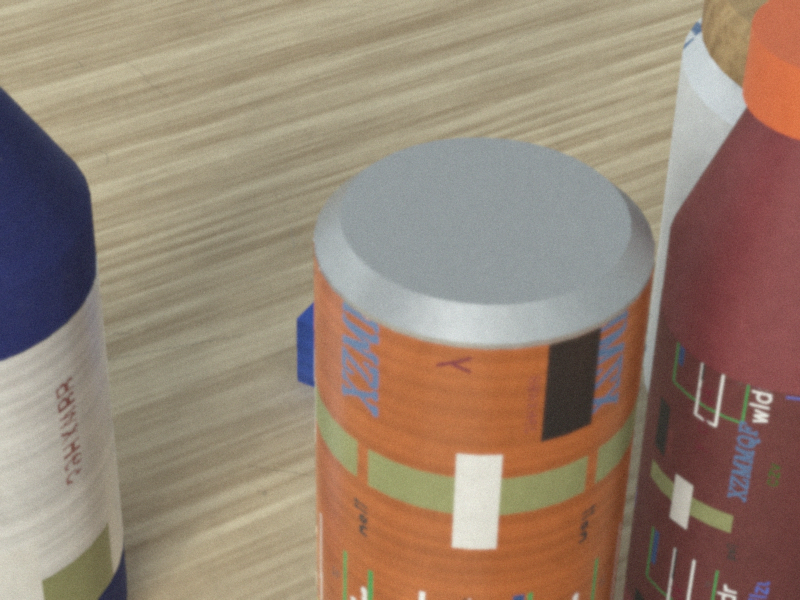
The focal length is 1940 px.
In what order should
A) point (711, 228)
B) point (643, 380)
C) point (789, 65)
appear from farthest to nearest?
point (643, 380)
point (711, 228)
point (789, 65)

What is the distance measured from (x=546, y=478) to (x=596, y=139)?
278 mm

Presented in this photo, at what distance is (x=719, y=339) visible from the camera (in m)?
0.34

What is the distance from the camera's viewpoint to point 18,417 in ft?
1.16

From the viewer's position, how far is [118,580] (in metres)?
0.41

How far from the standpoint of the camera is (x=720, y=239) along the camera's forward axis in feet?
1.10

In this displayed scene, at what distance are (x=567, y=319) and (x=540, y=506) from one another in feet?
0.12

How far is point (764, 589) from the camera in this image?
0.37 m

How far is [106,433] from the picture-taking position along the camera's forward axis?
1.252 ft

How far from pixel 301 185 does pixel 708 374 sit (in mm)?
218

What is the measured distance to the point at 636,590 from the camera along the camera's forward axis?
1.291 ft

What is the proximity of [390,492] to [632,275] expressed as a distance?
5.1cm

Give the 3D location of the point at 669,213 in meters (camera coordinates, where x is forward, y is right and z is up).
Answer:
(0.434, 0.060, 0.019)

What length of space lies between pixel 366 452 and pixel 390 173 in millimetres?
44

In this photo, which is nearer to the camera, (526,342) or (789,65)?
(526,342)

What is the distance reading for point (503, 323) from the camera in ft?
0.92

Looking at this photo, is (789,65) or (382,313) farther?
(789,65)

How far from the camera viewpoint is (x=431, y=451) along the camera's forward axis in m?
0.29

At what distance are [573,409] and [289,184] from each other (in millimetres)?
261

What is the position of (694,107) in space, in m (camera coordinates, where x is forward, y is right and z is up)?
(0.409, 0.062, 0.041)

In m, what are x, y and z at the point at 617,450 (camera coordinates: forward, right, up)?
(0.309, 0.035, -0.024)

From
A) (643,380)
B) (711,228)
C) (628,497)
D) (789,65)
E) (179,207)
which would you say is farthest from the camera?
(179,207)

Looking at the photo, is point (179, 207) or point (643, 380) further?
point (179, 207)
